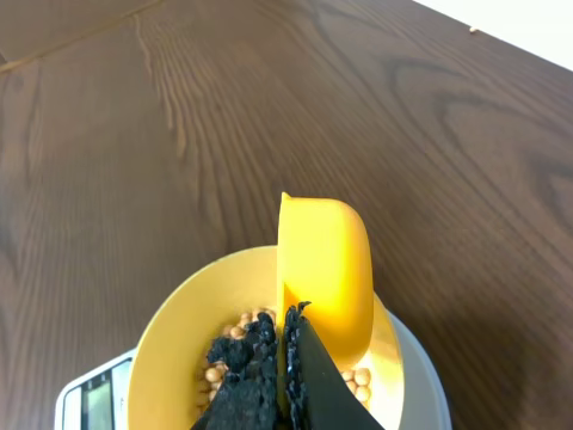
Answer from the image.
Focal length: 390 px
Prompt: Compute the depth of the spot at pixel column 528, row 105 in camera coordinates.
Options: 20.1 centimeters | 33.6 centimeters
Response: 33.6 centimeters

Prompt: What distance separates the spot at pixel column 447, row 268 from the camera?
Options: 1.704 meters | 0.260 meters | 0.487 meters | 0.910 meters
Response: 0.260 meters

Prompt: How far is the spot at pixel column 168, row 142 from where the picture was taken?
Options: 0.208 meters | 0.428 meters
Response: 0.428 meters

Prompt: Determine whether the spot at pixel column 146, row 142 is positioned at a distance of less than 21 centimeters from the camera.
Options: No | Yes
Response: No

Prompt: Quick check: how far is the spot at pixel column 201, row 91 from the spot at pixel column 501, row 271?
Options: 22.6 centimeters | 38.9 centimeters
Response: 38.9 centimeters

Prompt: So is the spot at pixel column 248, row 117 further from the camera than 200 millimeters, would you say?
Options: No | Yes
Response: Yes

